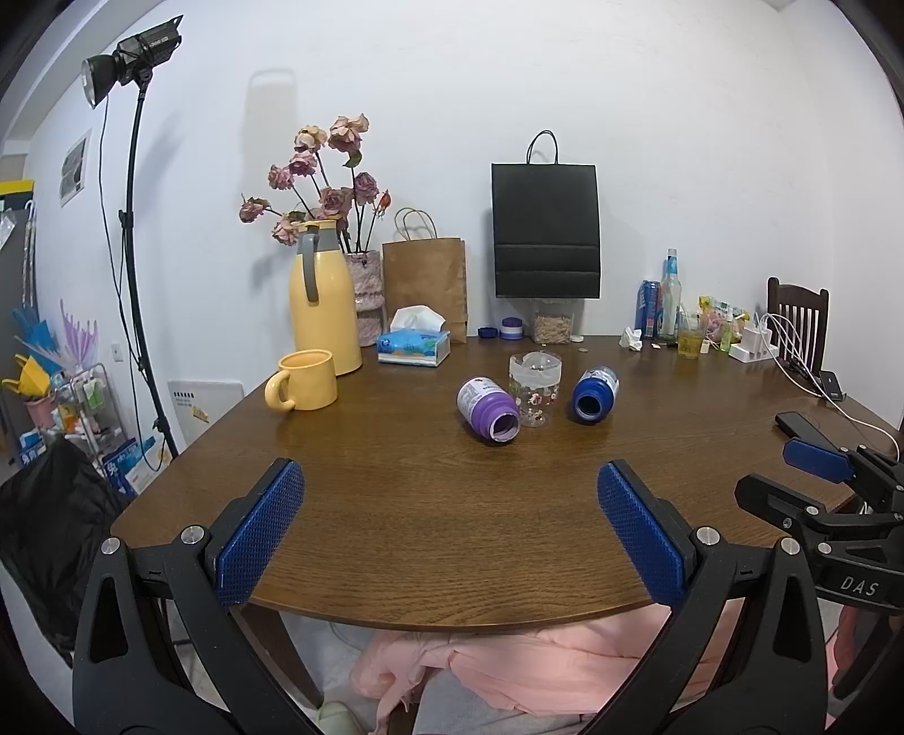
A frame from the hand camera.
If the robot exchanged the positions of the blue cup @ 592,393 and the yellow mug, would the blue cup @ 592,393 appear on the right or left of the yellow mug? left
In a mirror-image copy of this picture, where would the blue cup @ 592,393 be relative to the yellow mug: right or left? left
